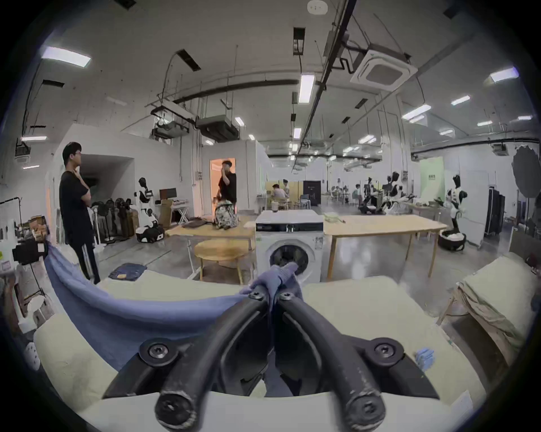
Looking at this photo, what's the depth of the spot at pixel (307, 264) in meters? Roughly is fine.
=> 1.4 meters
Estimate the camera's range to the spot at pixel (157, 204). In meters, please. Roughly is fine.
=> 4.6 meters
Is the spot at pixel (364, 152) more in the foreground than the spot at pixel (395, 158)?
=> no
